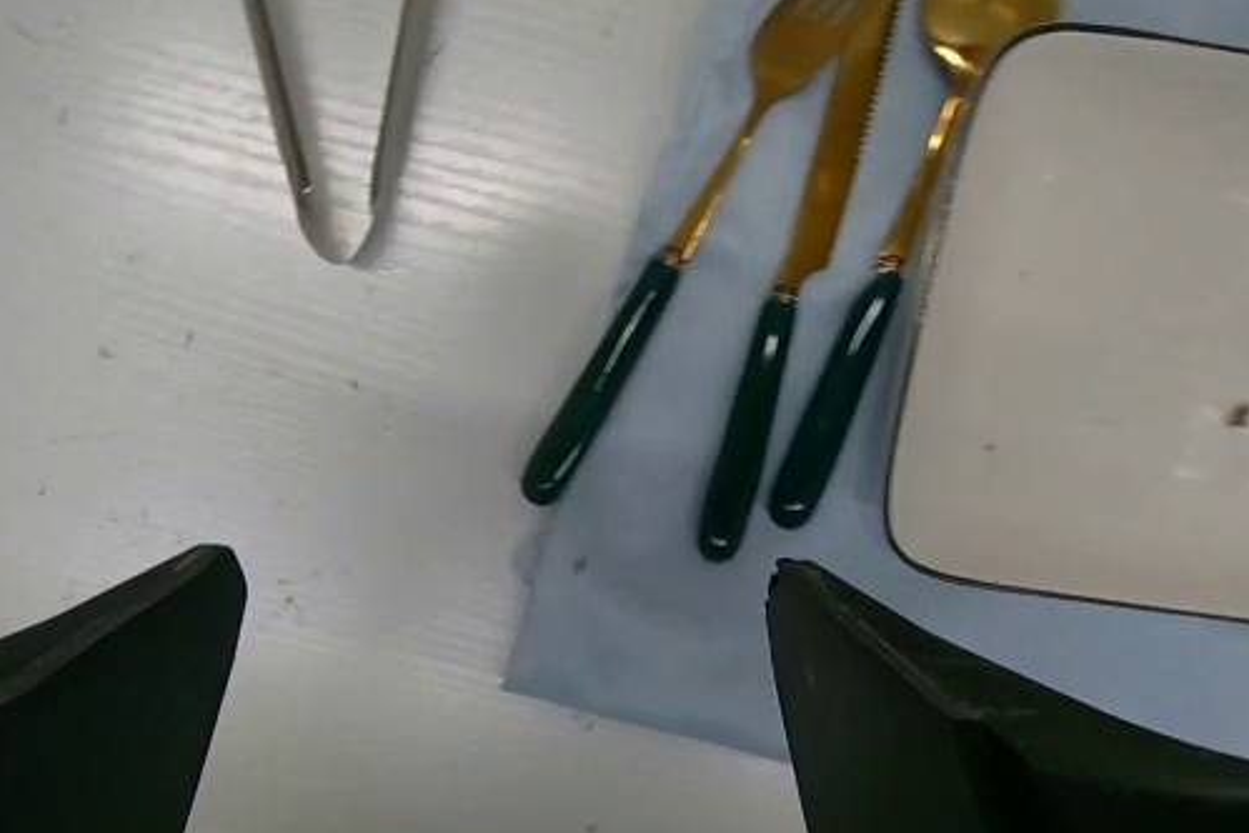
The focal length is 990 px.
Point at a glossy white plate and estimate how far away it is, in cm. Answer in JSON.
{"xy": [1120, 431], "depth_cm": 29.2}
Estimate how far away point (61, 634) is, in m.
0.11
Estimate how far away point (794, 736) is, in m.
0.14
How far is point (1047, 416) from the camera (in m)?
0.29
